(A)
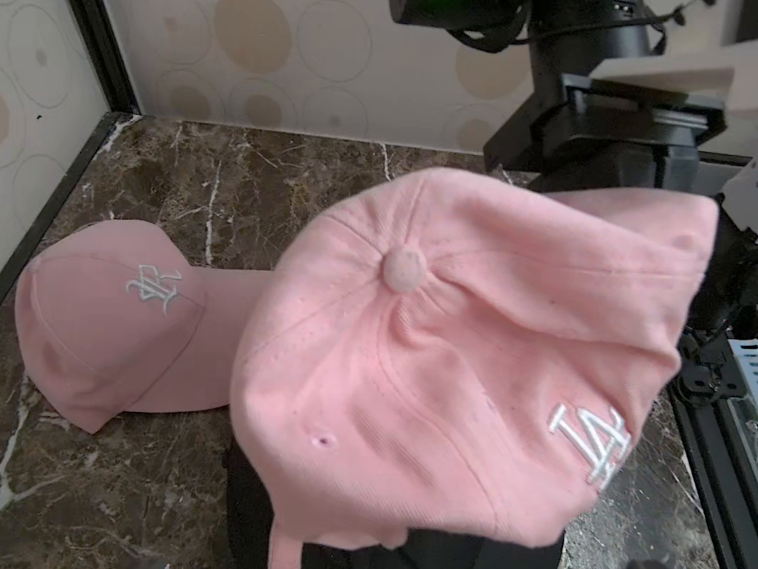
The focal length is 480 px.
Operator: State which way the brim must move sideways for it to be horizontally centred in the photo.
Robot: Right
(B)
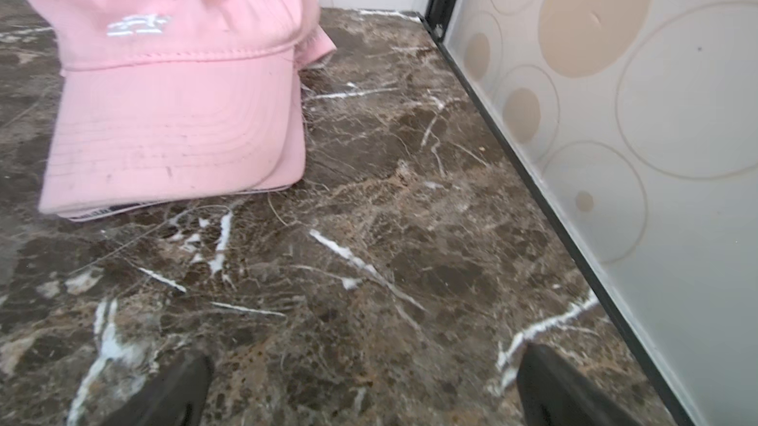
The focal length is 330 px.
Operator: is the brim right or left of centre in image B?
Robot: Left
